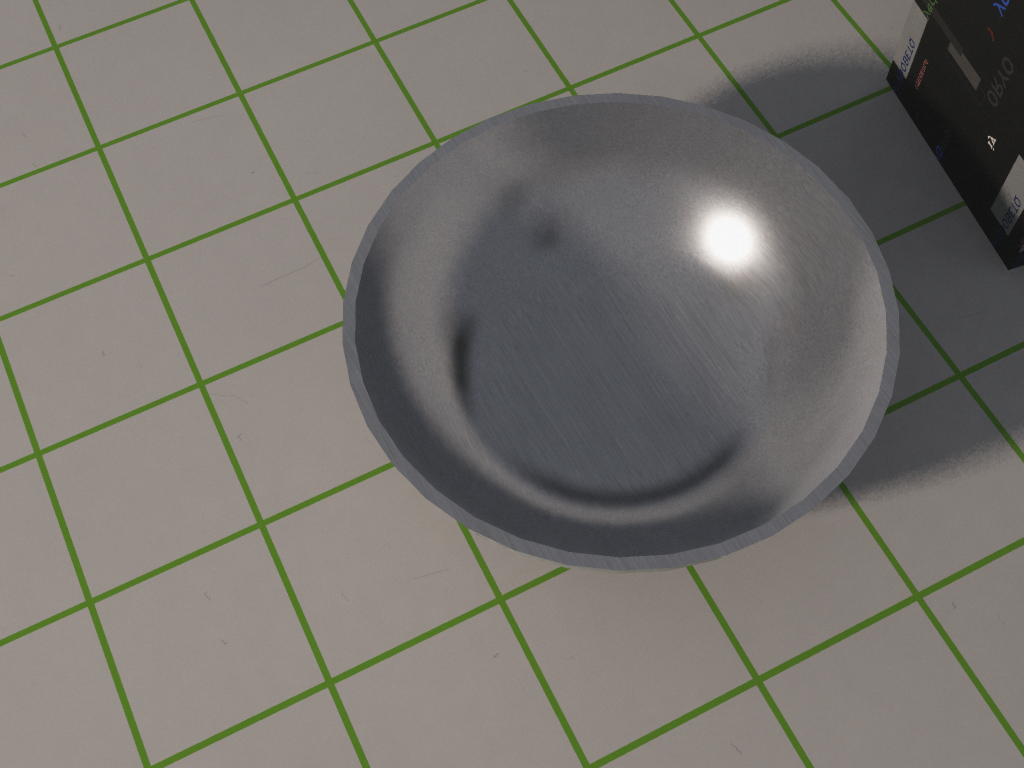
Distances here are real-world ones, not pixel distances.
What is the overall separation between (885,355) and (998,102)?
8.8cm

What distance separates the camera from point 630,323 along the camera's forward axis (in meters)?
0.341

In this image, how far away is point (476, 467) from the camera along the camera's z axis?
313 mm

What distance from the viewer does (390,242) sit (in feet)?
1.036

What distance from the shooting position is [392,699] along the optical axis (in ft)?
0.977

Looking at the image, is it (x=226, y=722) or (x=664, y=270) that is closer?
(x=226, y=722)

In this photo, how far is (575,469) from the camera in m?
0.320

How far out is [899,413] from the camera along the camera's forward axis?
0.330 m

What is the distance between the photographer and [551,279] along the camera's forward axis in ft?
1.137

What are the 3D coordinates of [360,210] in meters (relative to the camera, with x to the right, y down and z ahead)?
(-0.044, -0.051, 0.366)

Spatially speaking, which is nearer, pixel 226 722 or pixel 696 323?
pixel 226 722

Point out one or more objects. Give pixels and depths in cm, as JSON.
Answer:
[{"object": "bowl", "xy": [621, 332], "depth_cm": 33.9}]

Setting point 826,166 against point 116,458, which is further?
point 826,166

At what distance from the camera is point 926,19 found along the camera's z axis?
13.80 inches

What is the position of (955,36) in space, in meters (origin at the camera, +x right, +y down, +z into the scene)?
(0.120, -0.094, 0.339)

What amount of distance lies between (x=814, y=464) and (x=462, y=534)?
0.089 m

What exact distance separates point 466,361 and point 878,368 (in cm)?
10.6

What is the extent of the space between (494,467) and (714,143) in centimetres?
10.3
